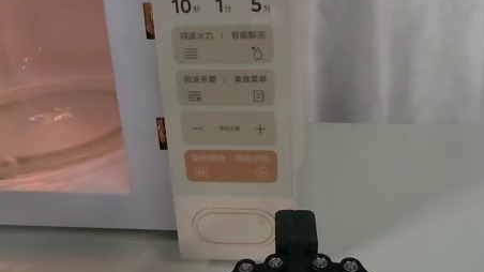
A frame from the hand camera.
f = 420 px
[request] Roughly how long would you say the orange key is?
[reply] 59 mm.
[request] Can you tell how far the control panel is from the camera?
[reply] 249 mm.
[request] How far from the camera would you say the orange key is?
[reply] 269 mm.
